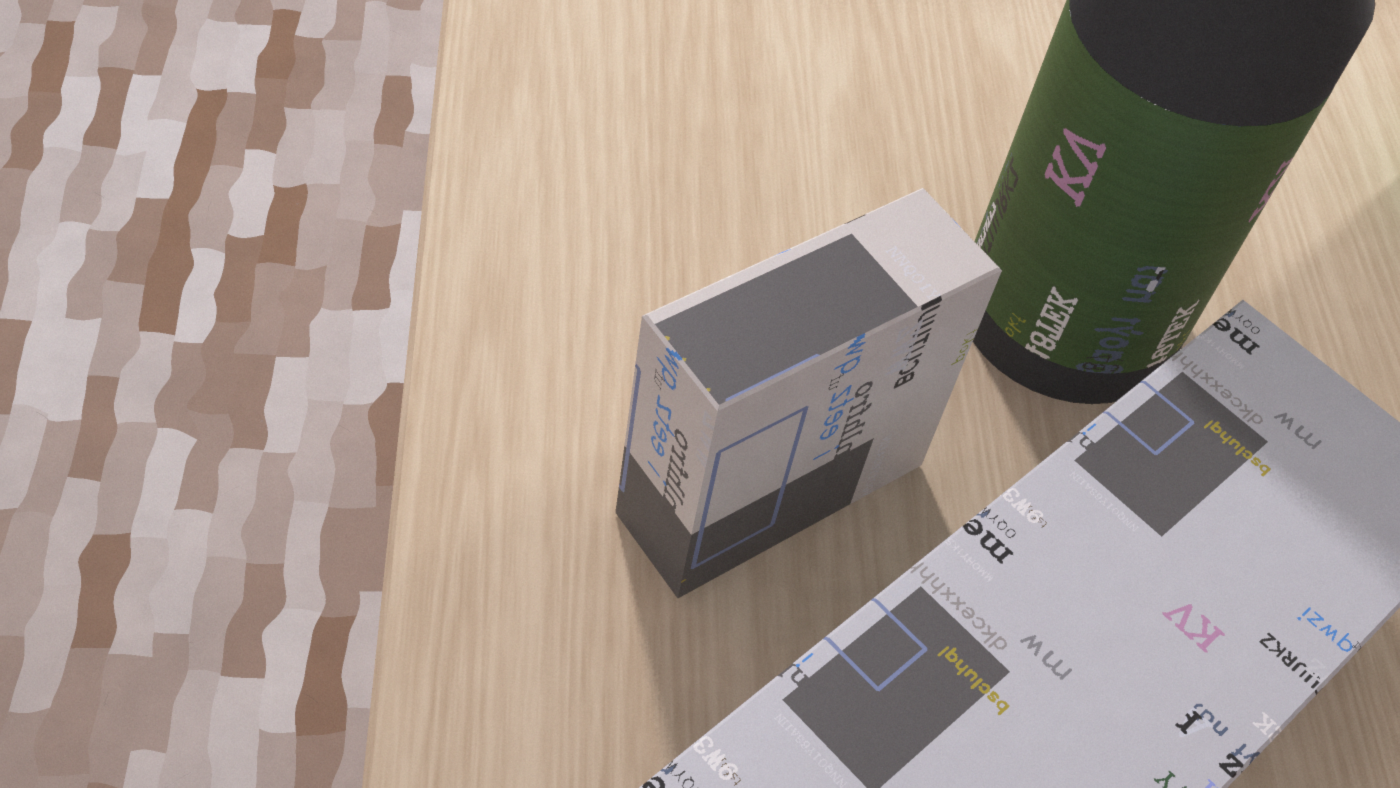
pixel (223, 558) depth from viewpoint (inches): 46.6
distance from camera to the box at (796, 386) (inches): 13.9
lens-to-pixel (681, 255) distance (inches): 18.7
range to pixel (834, 412) (inches): 14.8
nearer item, pixel (1164, 474) vs pixel (21, 211): pixel (1164, 474)
distance from the box at (796, 386) to pixel (1164, 474) (inches): 3.3
pixel (1358, 400) distance from viewpoint (inches): 14.7
range pixel (681, 255) to pixel (21, 211) (inches): 41.5
